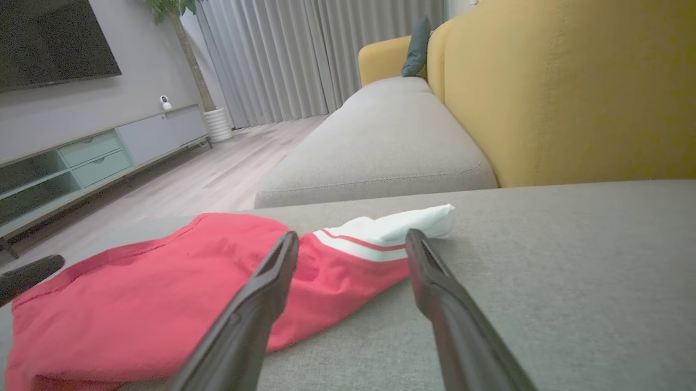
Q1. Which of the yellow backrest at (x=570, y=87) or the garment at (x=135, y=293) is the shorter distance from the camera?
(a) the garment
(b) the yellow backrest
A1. (a) the garment

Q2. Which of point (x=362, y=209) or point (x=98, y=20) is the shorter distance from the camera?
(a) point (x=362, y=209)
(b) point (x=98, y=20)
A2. (a) point (x=362, y=209)

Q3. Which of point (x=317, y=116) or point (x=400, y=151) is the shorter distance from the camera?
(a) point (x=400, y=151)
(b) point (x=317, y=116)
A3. (a) point (x=400, y=151)

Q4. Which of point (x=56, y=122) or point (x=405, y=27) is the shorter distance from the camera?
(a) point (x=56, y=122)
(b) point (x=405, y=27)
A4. (a) point (x=56, y=122)

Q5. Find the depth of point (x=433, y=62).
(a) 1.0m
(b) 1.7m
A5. (b) 1.7m

